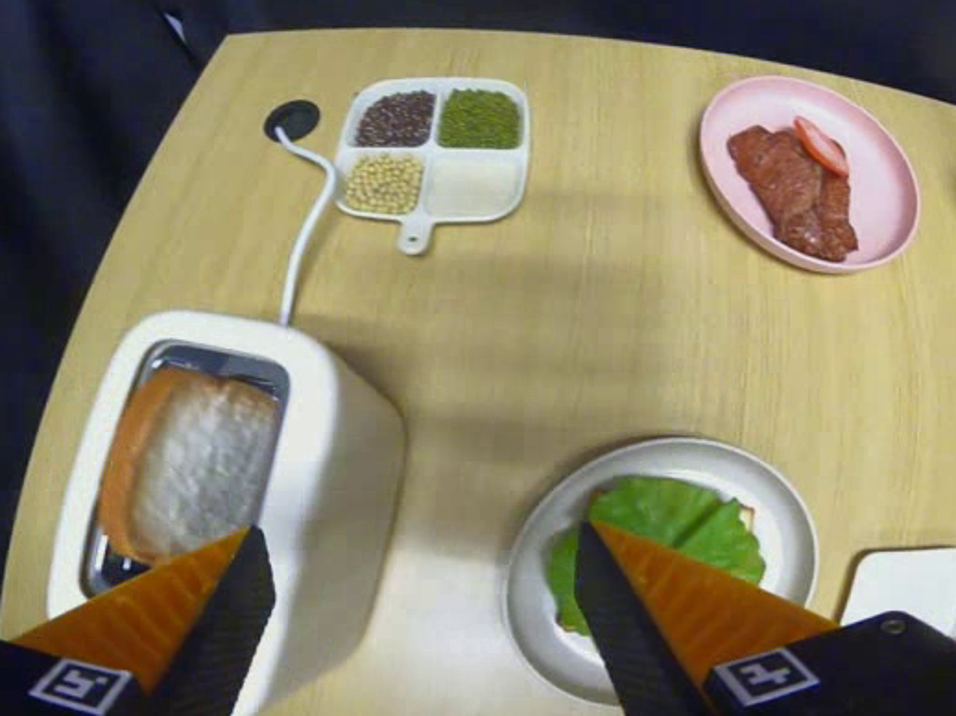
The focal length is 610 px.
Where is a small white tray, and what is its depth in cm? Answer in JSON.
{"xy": [451, 165], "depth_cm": 49.2}
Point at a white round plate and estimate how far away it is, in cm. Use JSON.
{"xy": [713, 465], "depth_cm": 34.5}
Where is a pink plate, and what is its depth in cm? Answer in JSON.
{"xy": [763, 100], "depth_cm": 48.0}
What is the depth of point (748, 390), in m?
0.38
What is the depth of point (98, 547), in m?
0.23
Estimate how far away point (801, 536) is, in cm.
30.3
